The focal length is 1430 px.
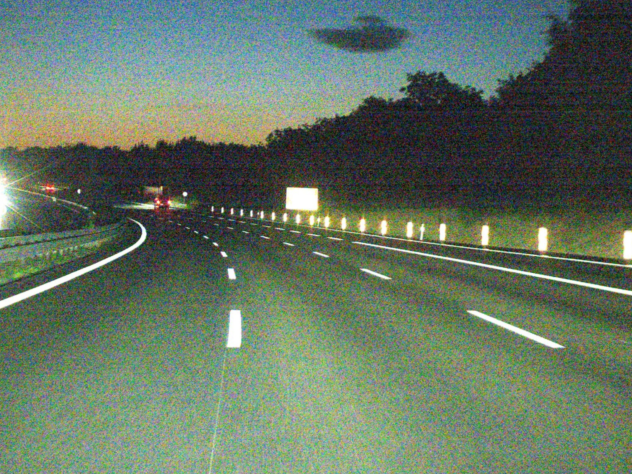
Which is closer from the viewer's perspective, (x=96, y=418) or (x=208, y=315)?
(x=96, y=418)

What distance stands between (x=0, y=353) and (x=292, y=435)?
21.1 ft

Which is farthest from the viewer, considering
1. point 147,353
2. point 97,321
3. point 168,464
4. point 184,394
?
point 97,321

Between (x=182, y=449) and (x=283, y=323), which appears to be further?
(x=283, y=323)

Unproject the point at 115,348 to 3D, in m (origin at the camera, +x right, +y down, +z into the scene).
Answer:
(-2.30, 1.27, 16.37)

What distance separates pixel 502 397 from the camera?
12265 mm

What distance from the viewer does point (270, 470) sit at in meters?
8.73

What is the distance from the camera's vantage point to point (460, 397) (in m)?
12.2

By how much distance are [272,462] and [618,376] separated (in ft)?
19.2

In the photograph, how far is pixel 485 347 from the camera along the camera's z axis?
16.9 m

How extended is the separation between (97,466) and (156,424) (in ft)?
5.83

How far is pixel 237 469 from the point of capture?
873 centimetres

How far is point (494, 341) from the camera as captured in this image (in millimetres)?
17567

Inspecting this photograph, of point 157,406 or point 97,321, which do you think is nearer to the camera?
point 157,406

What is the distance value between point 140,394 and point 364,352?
4510mm

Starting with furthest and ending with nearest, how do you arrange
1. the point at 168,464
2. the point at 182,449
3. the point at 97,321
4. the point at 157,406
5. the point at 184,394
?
the point at 97,321 > the point at 184,394 > the point at 157,406 > the point at 182,449 > the point at 168,464

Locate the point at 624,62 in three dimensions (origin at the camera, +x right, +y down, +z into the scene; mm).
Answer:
(12469, -7008, 58064)

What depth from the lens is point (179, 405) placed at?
11538mm

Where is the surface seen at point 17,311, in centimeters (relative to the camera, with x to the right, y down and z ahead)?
(-471, 117, 2254)

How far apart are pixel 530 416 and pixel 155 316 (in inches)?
436

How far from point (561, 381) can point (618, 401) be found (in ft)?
4.69

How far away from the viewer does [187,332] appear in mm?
18439

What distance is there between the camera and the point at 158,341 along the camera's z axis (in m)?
17.1
